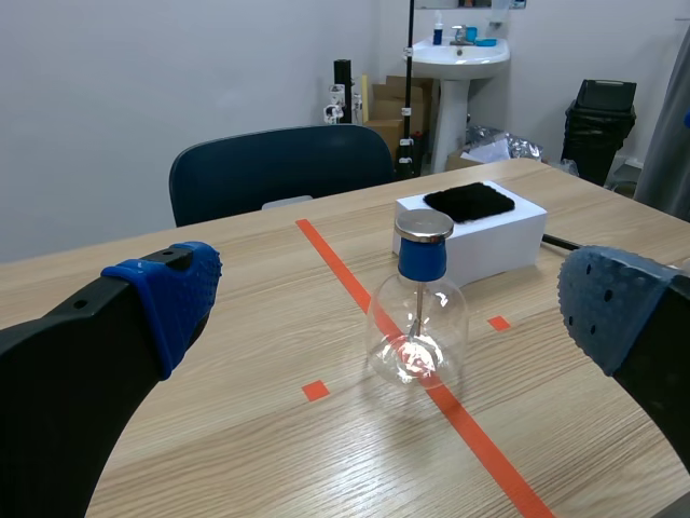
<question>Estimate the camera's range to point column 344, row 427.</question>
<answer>About 36 centimeters.</answer>
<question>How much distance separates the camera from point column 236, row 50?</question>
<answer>About 148 centimeters.</answer>
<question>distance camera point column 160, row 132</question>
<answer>About 132 centimeters.</answer>
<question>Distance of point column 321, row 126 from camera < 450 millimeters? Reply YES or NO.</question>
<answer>NO.</answer>
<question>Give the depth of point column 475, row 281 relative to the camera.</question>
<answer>About 54 centimeters.</answer>
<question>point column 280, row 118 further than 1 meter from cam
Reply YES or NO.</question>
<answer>YES.</answer>
